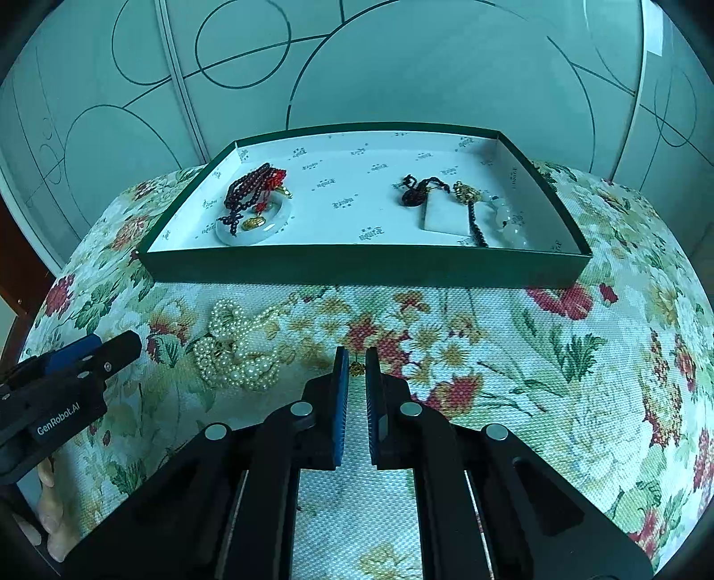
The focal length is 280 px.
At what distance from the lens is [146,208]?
0.960 feet

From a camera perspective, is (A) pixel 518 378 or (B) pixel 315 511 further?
(A) pixel 518 378

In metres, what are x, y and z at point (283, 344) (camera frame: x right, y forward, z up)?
(-0.042, 0.150, -0.032)

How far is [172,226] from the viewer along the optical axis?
205 mm

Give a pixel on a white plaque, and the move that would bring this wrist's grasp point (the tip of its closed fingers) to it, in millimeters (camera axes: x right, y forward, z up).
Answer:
[446, 217], offset (68, 72, 92)

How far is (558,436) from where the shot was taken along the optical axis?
0.098m

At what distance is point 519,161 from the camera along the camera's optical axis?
8.60 inches

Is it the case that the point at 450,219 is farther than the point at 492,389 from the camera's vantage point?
Yes

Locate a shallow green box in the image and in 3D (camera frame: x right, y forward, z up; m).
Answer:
(366,268), at (0.005, 0.157, 0.011)

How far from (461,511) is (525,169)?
0.271 metres

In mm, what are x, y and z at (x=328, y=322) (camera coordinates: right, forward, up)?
(-17, 157, -20)

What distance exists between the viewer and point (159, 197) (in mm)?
304

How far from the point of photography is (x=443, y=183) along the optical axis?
0.232 meters

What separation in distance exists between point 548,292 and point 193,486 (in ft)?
0.679

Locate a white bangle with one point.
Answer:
[268,234]

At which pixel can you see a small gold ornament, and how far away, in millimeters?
[356,368], 137 millimeters

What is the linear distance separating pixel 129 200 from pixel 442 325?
0.496m

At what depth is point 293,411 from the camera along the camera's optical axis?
2.84 inches

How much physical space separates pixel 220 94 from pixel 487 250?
0.412 m

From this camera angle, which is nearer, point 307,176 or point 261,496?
point 261,496

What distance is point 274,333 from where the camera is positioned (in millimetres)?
155

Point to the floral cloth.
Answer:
[558,379]
